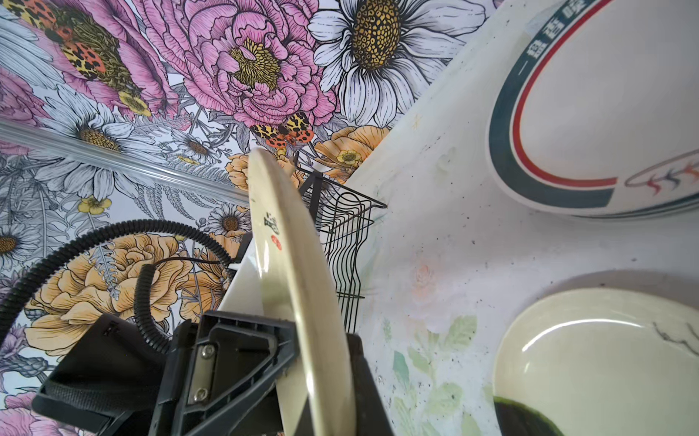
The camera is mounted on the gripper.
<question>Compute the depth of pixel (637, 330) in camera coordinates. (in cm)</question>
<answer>16.0 cm</answer>
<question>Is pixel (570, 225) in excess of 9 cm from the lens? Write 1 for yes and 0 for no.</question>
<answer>1</answer>
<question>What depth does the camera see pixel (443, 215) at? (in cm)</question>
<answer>34.6 cm</answer>
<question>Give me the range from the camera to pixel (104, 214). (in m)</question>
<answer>0.695 m</answer>
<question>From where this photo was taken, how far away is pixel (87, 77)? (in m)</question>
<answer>0.527 m</answer>
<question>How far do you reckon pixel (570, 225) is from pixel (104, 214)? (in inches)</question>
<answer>39.8 in</answer>
